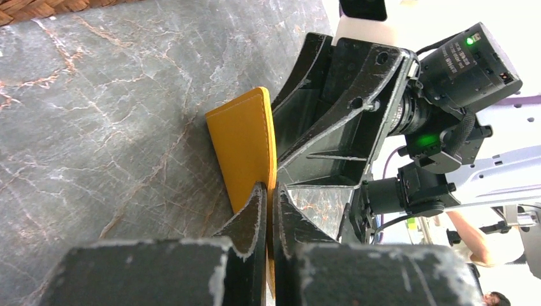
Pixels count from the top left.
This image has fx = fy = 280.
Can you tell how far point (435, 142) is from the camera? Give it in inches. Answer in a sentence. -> From where the picture was taken, point (435, 142) is about 10.9in away.
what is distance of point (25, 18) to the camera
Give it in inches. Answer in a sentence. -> Point (25, 18) lies at roughly 4.4in from the camera.
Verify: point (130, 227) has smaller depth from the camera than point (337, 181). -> Yes.
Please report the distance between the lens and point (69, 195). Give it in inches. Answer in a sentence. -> Relative to the camera, point (69, 195) sits at a depth of 4.6in.
